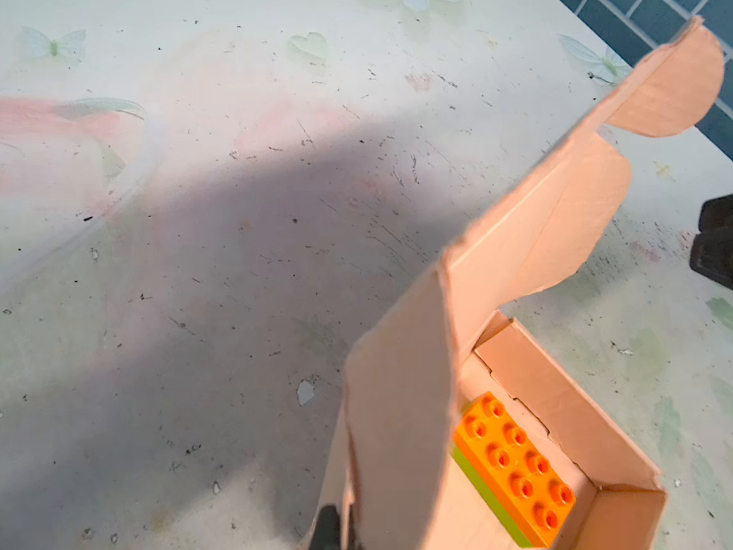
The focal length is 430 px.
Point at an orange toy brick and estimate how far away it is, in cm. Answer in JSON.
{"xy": [516, 480], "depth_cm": 21.1}
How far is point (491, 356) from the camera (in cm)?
24.7
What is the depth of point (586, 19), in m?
0.615
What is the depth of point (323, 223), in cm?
28.9
